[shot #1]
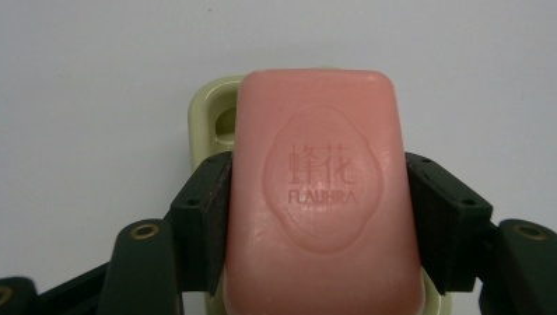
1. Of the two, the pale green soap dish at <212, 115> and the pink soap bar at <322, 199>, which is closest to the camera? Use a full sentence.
Checking the pale green soap dish at <212, 115> against the pink soap bar at <322, 199>, the one with less depth is the pink soap bar.
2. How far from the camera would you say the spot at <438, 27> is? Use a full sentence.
The camera is separated from the spot at <438, 27> by 21.2 centimeters.
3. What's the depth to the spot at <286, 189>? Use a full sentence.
The distance between the lens and the spot at <286, 189> is 7.4 centimeters.
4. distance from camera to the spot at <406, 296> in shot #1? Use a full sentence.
The range from the camera to the spot at <406, 296> in shot #1 is 6.8 centimeters.
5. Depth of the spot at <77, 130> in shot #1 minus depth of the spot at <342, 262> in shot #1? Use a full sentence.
Relative to the spot at <342, 262> in shot #1, the spot at <77, 130> in shot #1 is further back by 8.9 centimeters.
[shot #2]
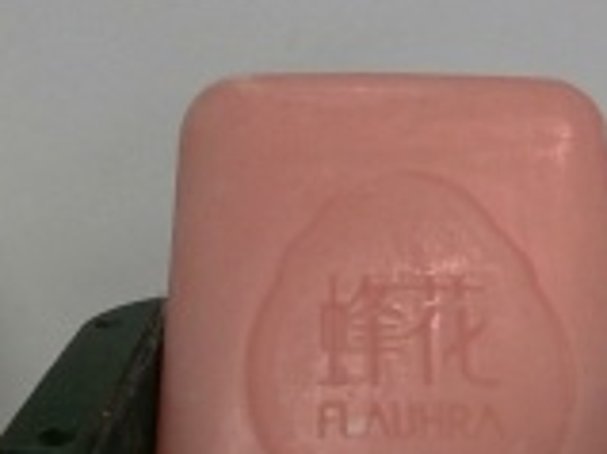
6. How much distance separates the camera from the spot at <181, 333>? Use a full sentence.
The range from the camera to the spot at <181, 333> is 7.7 centimeters.
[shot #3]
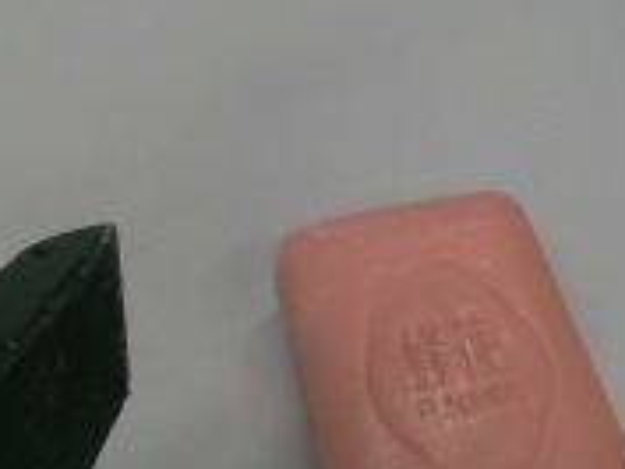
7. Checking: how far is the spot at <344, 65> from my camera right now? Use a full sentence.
The estimated depth of the spot at <344, 65> from the camera is 21.3 centimeters.
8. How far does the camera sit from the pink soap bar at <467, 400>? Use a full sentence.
The distance between the lens and the pink soap bar at <467, 400> is 13.2 centimeters.
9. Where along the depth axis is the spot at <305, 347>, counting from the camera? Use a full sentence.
The range from the camera to the spot at <305, 347> is 14.1 centimeters.
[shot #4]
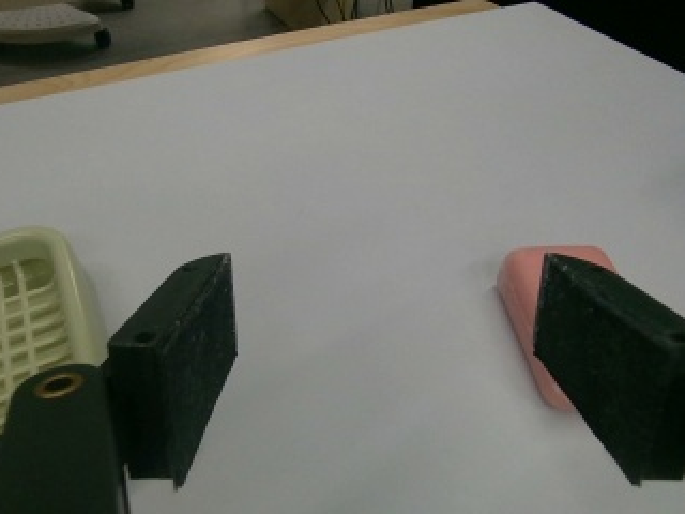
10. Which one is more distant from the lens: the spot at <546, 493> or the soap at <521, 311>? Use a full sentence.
Given the spot at <546, 493> and the soap at <521, 311>, the farther one from the lens is the soap at <521, 311>.
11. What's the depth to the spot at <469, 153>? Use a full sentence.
The photo places the spot at <469, 153> at a depth of 32.8 centimeters.
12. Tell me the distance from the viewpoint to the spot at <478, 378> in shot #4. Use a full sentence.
From the lens, the spot at <478, 378> in shot #4 is about 21.2 centimeters away.
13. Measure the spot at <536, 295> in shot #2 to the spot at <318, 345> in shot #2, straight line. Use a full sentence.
The spot at <536, 295> in shot #2 and the spot at <318, 345> in shot #2 are 2.1 centimeters apart.
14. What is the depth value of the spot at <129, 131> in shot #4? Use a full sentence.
The spot at <129, 131> in shot #4 lies at roughly 31.7 centimeters from the camera.
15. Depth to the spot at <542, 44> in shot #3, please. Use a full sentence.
The camera depth at the spot at <542, 44> in shot #3 is 21.8 centimeters.
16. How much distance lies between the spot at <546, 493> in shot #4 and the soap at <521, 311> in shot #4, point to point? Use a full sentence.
The estimated distance from the soap at <521, 311> in shot #4 to the spot at <546, 493> in shot #4 is 7.6 centimeters.
